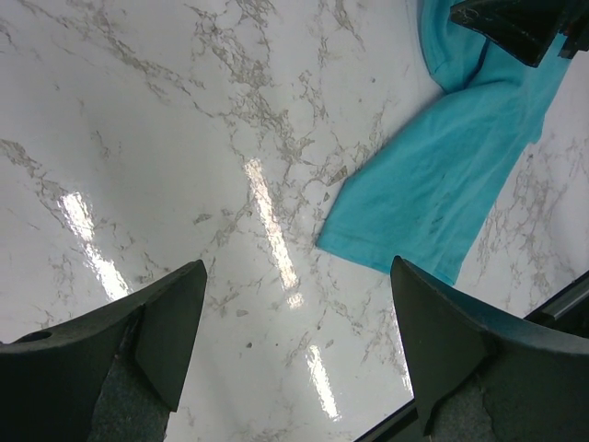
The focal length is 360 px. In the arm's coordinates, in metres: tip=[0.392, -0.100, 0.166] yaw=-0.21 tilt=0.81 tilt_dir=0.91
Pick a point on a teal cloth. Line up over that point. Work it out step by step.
Teal cloth: pixel (420, 200)
Where the gripper would land: (217, 216)
Gap right in the picture ≈ 0.210 m
Gap up in the picture ≈ 0.002 m
Picture right, in the arm's axes = (cos(yaw), sin(yaw)) = (cos(-0.21), sin(-0.21)) = (0.978, -0.208)
Picture up, in the arm's axes = (-sin(yaw), cos(yaw)) = (0.208, 0.978)
Move = gap right × picture right + gap up × picture up = 0.210 × (0.978, -0.208) + 0.002 × (0.208, 0.978) = (0.206, -0.042) m
Target = tip + move = (0.392, -0.100) + (0.206, -0.042) = (0.598, -0.142) m
Length of the move = √(0.206² + (-0.042)²) = 0.210 m
Lined up before the move (within 0.02 m)? 0.210 ≥ 0.02, so no
